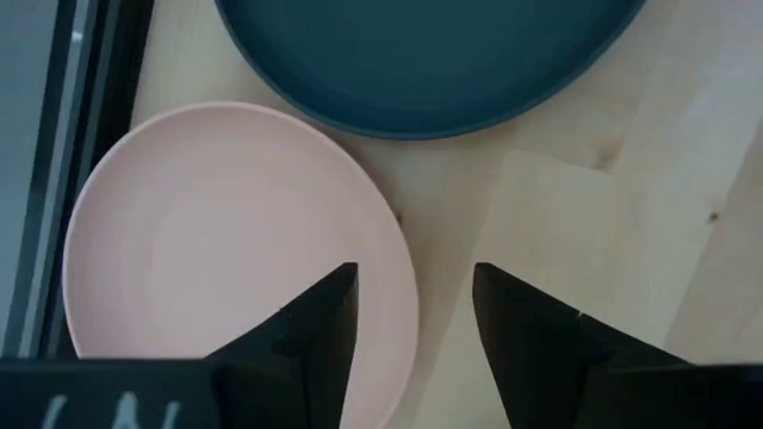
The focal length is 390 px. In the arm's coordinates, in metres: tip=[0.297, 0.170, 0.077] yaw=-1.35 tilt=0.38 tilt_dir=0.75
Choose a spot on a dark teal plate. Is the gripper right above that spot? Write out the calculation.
Dark teal plate: at (401, 69)
Going straight down, the gripper lands at: (439, 253)
Gap right in the image ~ -0.017 m
Gap up in the image ~ 0.088 m
Image right, in the arm's axes = (cos(yaw), sin(yaw)) = (cos(-1.35), sin(-1.35)) = (0.219, -0.976)
Image up, in the arm's axes = (-sin(yaw), cos(yaw)) = (0.976, 0.219)
Move = gap right * image right + gap up * image up = -0.017 * (0.219, -0.976) + 0.088 * (0.976, 0.219) = (0.082, 0.036) m
New position = tip + move = (0.297, 0.170) + (0.082, 0.036) = (0.379, 0.206) m
Distance to move = sqrt(0.082**2 + 0.036**2) = 0.090 m
Lined up (within 0.02 m)? 0.090 >= 0.02, so no
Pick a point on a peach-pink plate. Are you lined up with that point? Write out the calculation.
Peach-pink plate: at (229, 206)
Going straight down, the gripper lands at: (439, 253)
Gap right in the image ~ -0.114 m
Gap up in the image ~ 0.023 m
Image right, in the arm's axes = (cos(yaw), sin(yaw)) = (cos(-1.35), sin(-1.35)) = (0.219, -0.976)
Image up, in the arm's axes = (-sin(yaw), cos(yaw)) = (0.976, 0.219)
Move = gap right * image right + gap up * image up = -0.114 * (0.219, -0.976) + 0.023 * (0.976, 0.219) = (-0.003, 0.116) m
New position = tip + move = (0.297, 0.170) + (-0.003, 0.116) = (0.294, 0.286) m
Distance to move = sqrt((-0.003)**2 + 0.116**2) = 0.116 m
Lined up (within 0.02 m)? 0.116 >= 0.02, so no
